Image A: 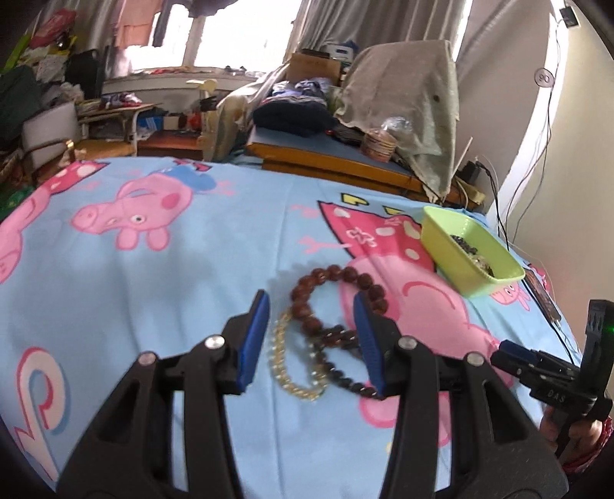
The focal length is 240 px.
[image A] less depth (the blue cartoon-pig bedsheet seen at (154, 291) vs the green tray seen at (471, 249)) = the blue cartoon-pig bedsheet
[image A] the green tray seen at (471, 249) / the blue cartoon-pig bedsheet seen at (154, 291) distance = 18.6 inches
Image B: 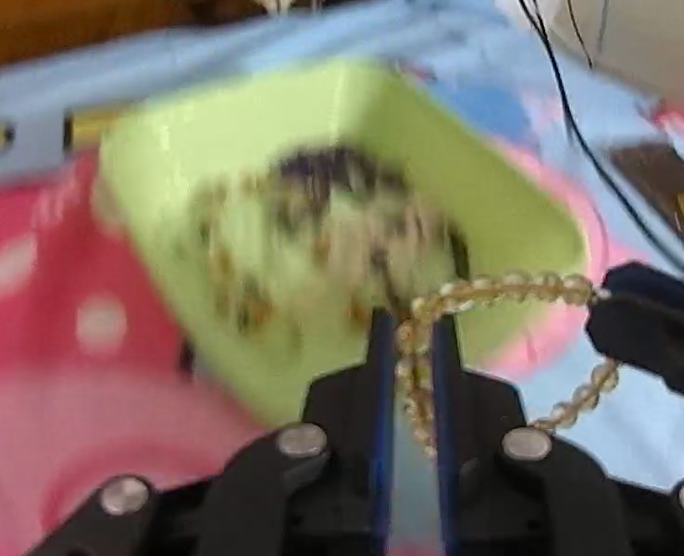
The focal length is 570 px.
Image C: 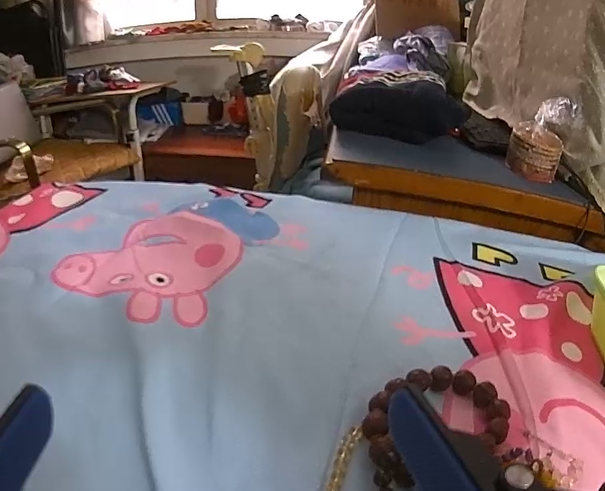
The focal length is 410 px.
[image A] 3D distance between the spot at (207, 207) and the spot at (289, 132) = 14.2 inches
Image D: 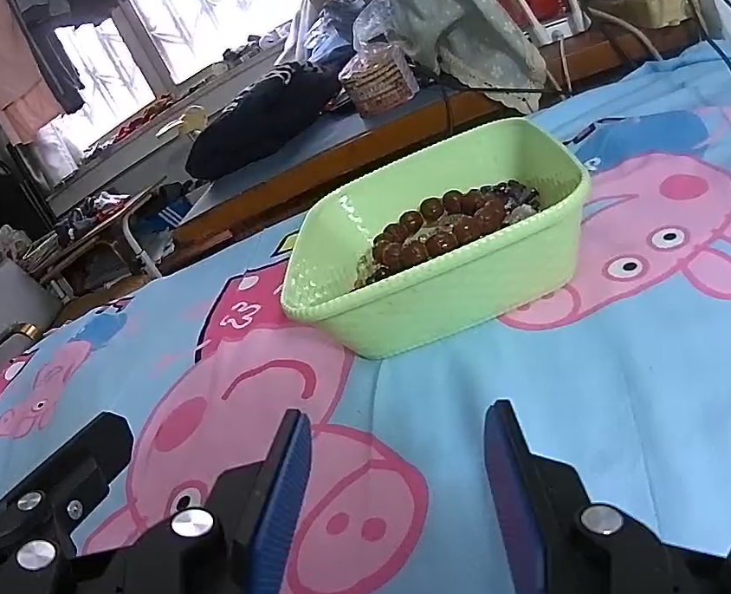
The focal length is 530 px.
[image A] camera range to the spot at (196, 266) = 7.6 inches
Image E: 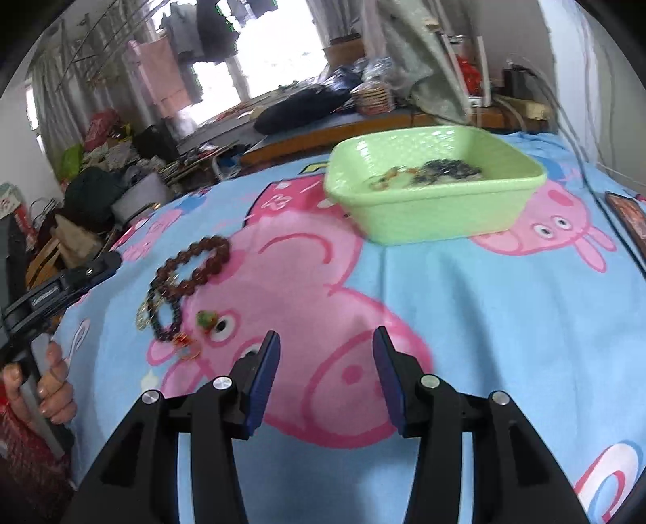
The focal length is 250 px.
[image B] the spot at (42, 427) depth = 7.5 inches
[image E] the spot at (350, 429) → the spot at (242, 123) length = 83.2 inches
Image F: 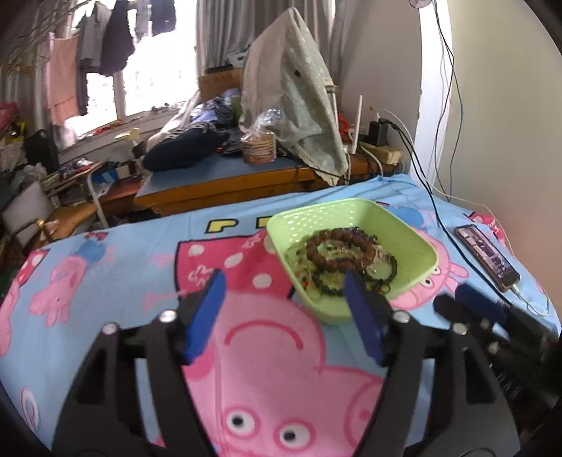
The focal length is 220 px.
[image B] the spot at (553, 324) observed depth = 10.7 inches
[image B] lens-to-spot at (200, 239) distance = 10.1 inches
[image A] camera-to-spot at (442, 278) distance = 11.1 inches
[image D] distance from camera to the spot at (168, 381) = 15.4 inches
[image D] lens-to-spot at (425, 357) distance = 10.7 inches
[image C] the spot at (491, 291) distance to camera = 13.8 inches
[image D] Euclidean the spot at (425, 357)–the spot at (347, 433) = 2.2 inches
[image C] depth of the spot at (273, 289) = 12.7 inches
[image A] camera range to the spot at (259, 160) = 17.7 inches
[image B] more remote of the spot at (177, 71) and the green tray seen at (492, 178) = the spot at (177, 71)
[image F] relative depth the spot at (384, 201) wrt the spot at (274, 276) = 6.1 inches
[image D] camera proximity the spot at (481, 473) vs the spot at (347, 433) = the spot at (481, 473)
